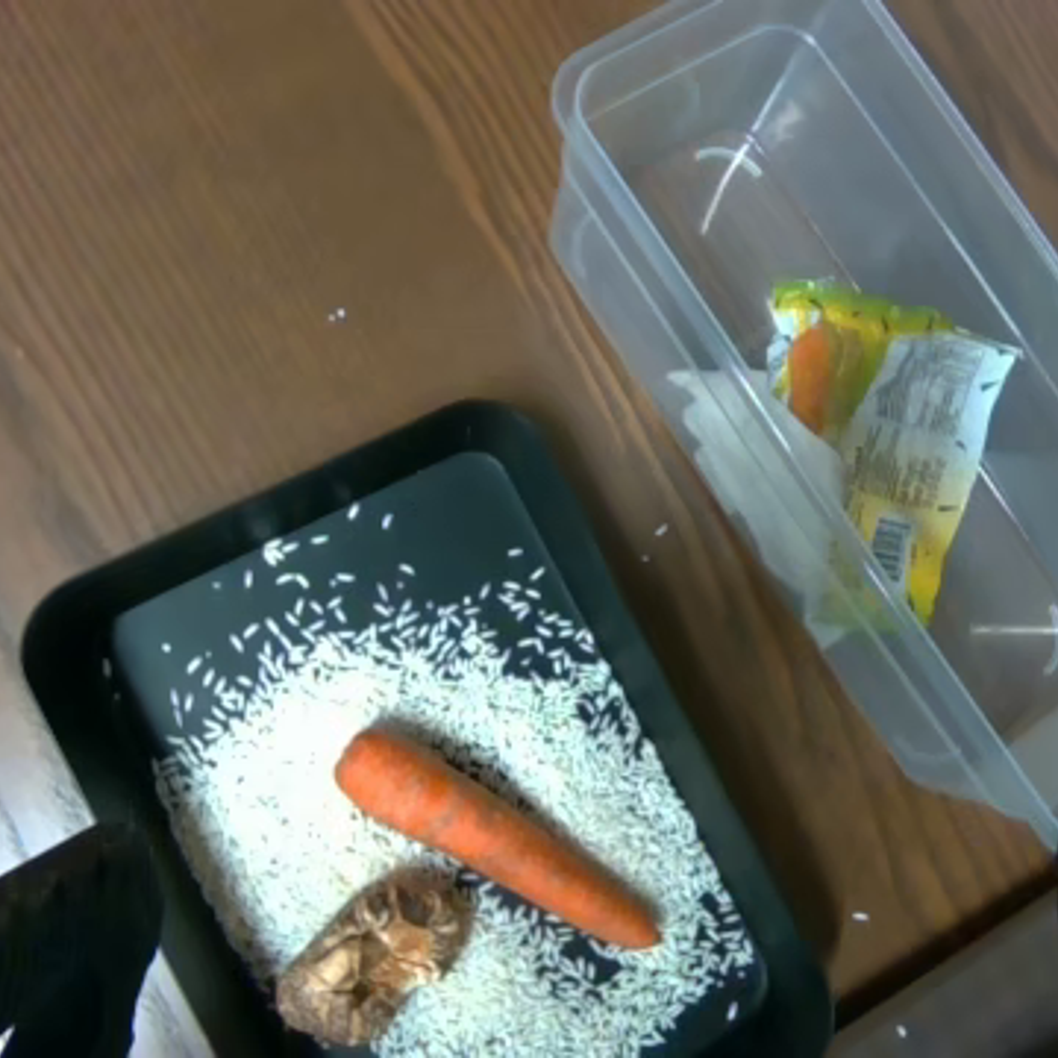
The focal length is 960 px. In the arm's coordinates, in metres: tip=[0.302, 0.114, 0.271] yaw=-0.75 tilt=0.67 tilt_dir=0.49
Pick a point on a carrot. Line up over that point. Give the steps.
Carrot: pixel (401, 780)
Going straight down, the gripper lands at: (427, 739)
Gap right in the image ~ -0.010 m
Gap up in the image ~ -0.012 m
Image right, in the arm's axes = (cos(yaw), sin(yaw)) = (cos(-0.75), sin(-0.75)) = (0.732, -0.682)
Image up, in the arm's axes = (-sin(yaw), cos(yaw)) = (0.682, 0.732)
Move = gap right * image right + gap up * image up = -0.010 * (0.732, -0.682) + (-0.012) * (0.682, 0.732) = (-0.016, -0.002) m
Goal = tip + move = (0.302, 0.114) + (-0.016, -0.002) = (0.286, 0.112) m
Length of the move = sqrt((-0.016)**2 + (-0.002)**2) = 0.016 m
Lined up to begin with (within 0.02 m)? 0.016 < 0.02, so yes
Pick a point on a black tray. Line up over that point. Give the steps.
Black tray: pixel (107, 730)
Going straight down, the gripper lands at: (427, 739)
Gap right in the image ~ -0.112 m
Gap up in the image ~ 0.003 m
Image right, in the arm's axes = (cos(yaw), sin(yaw)) = (cos(-0.75), sin(-0.75)) = (0.732, -0.682)
Image up, in the arm's axes = (-sin(yaw), cos(yaw)) = (0.682, 0.732)
Move = gap right * image right + gap up * image up = -0.112 * (0.732, -0.682) + 0.003 * (0.682, 0.732) = (-0.080, 0.079) m
Goal = tip + move = (0.302, 0.114) + (-0.080, 0.079) = (0.222, 0.193) m
Length of the move = sqrt((-0.080)**2 + 0.079**2) = 0.112 m
Lined up to begin with (within 0.02 m)? 0.112 >= 0.02, so no
